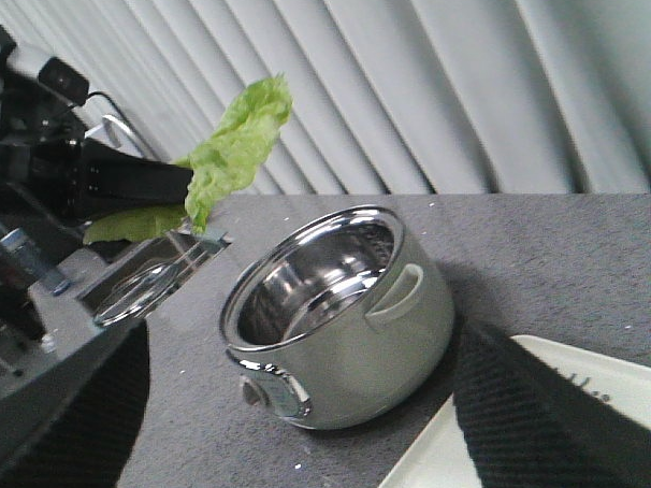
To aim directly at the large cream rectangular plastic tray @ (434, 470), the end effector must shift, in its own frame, down.
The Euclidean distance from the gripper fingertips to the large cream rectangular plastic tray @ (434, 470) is 39.7 cm.
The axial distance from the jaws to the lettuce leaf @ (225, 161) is 26.0 cm.
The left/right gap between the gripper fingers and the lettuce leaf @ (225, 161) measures 5.4 cm left.
